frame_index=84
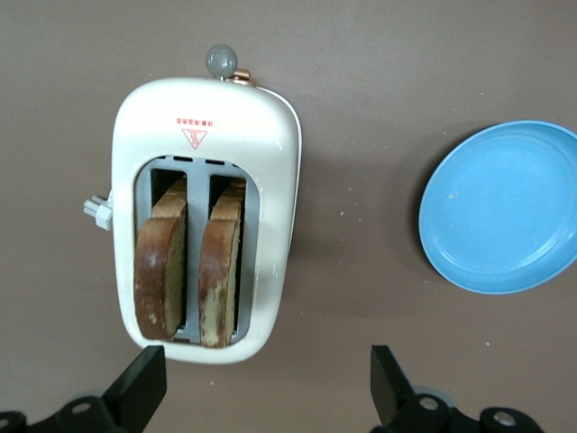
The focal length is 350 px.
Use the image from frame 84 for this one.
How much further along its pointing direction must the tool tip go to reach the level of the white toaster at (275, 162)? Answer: 74 mm
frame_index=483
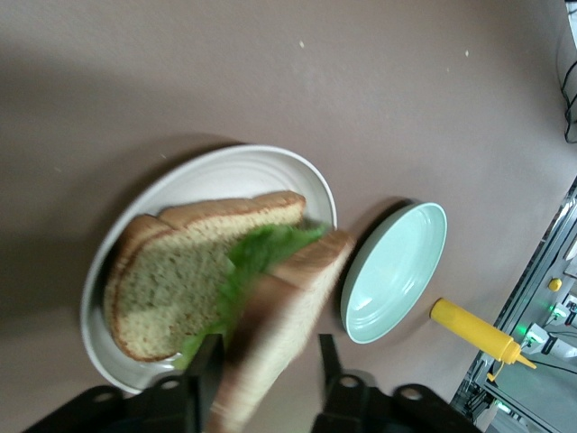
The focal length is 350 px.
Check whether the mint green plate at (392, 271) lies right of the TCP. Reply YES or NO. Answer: YES
